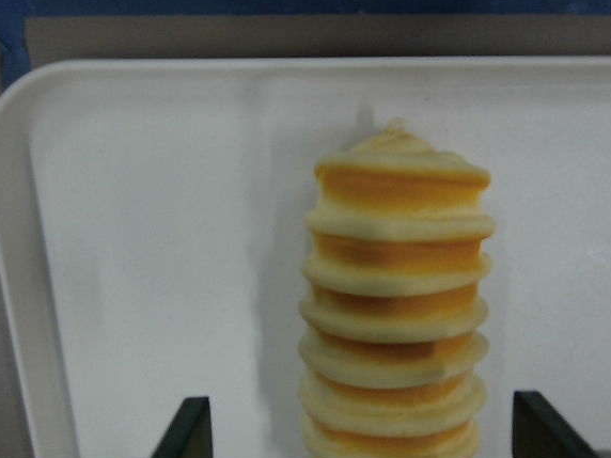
Which has more distance from the camera: the spot at (473,257) or the spot at (521,318)?
the spot at (521,318)
dist the spot at (565,30) to the spot at (297,135)?
10.4 centimetres
Pick the farther one: the spot at (192,384) or the spot at (502,0).
the spot at (192,384)
